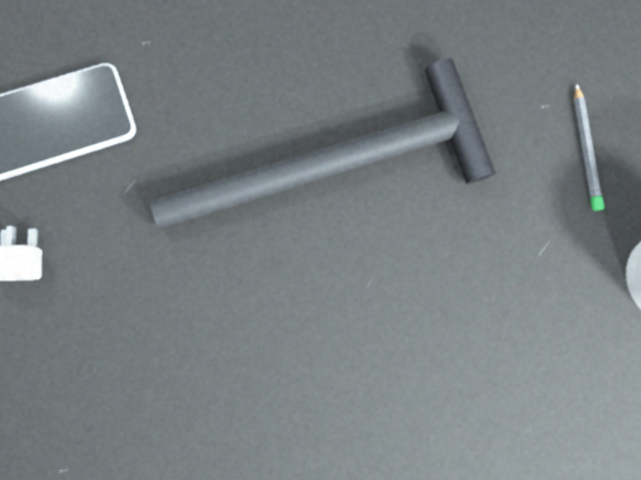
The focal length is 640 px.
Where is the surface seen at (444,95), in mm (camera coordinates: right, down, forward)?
(109, -127, 560)

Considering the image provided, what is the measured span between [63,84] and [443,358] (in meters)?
0.405

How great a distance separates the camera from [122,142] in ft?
1.822

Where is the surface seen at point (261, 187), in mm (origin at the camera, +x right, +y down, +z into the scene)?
(-50, -44, 536)

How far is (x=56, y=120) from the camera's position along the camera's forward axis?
1.787 feet

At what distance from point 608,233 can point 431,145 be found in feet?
0.584

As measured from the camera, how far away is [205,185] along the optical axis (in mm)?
537

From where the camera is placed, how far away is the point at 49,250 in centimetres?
53.9

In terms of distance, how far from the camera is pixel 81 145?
0.544 metres

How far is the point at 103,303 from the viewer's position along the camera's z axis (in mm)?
537

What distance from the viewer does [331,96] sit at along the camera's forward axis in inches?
22.68

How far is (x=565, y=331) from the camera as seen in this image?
1.859 ft

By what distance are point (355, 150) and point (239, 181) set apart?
0.336 feet

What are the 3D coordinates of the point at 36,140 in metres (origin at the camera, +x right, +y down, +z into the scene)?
(-0.243, -0.085, 0.541)

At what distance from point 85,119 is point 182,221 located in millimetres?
125

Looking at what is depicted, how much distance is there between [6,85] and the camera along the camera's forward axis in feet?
1.815
